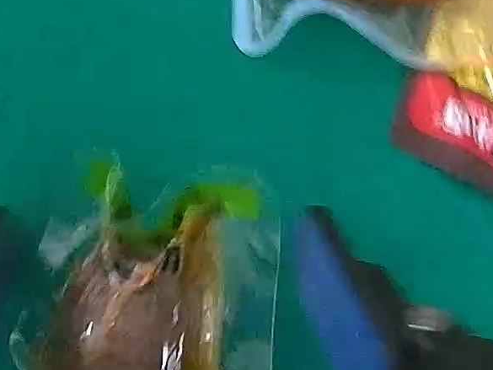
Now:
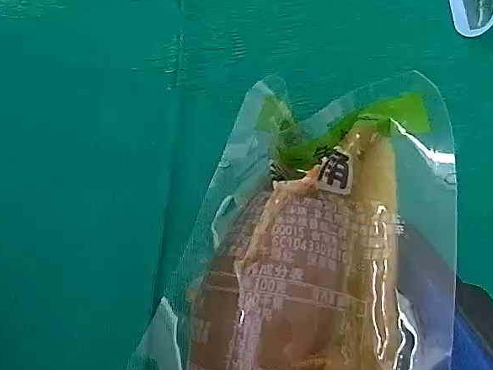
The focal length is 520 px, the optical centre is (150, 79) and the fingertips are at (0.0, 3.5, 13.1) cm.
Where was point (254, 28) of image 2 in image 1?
[3, 54]
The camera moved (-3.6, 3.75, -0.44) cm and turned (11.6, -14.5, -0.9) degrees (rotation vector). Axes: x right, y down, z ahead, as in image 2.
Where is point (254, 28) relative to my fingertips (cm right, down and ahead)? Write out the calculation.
Match in image 1: (3, 54)
Lens distortion: small
Without the rotation = (3, 54) rotated by (-11.6, 14.5, 0.9) degrees = (138, 158)
Disparity in y = 158 − 28 = 130 px
Pixels from centre = 158 − 79 = 79 px
Depth = (focal length × move down − pixels from centre × move ahead) / disparity = (520 × 3.75 − 79 × (-0.44)) / 130 = (1950 − (-34.76)) / 130 = 1984.76 / 130 = 15.3 cm
Right of the camera = (x − centre x) × depth / focal length = (254 − 150) × 15.3 / 520 = 3.1 cm
Down from the camera = (y − centre y) × depth / focal length = (28 − 79) × 15.3 / 520 = -1.5 cm
Offset = (right, down, depth) − fingertips = (3.1, -1.5, 15.3) − (0.0, 3.5, 13.1) = (3.1, -5.0, 2.2) cm
Between the fingers? no
